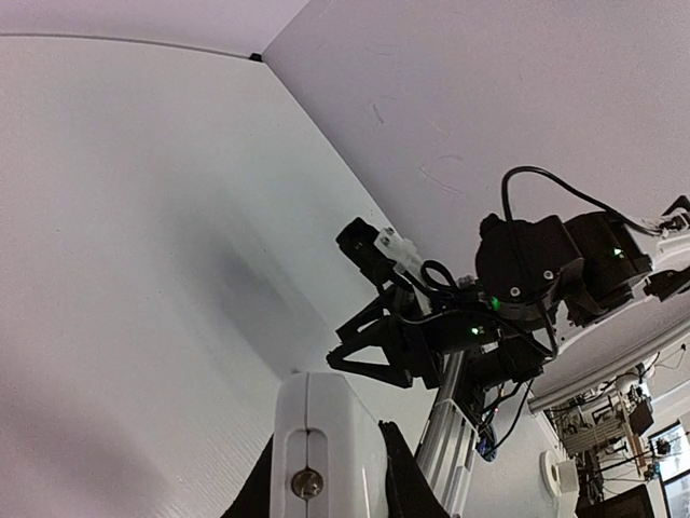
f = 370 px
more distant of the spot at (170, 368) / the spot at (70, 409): the spot at (170, 368)
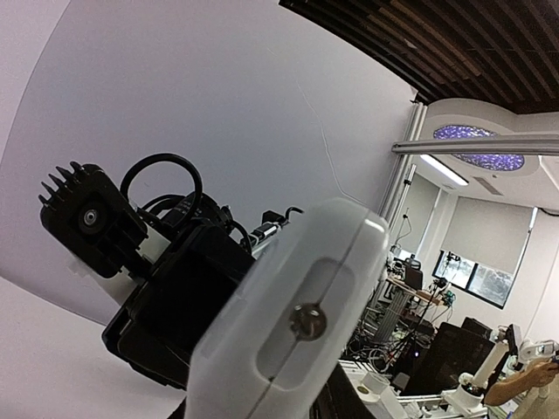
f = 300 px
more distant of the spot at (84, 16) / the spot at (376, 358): the spot at (376, 358)
